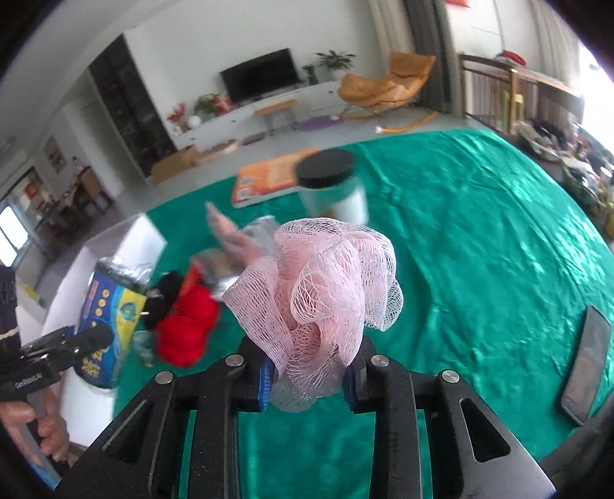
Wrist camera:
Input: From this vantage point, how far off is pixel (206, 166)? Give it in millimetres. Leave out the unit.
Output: 2349
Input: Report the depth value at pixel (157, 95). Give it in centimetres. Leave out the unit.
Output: 205.9
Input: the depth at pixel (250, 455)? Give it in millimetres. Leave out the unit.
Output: 174
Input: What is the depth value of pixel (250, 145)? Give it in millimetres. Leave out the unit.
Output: 2382
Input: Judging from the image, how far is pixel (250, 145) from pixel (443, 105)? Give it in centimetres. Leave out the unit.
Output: 210.9
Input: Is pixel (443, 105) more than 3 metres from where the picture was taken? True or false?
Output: False.
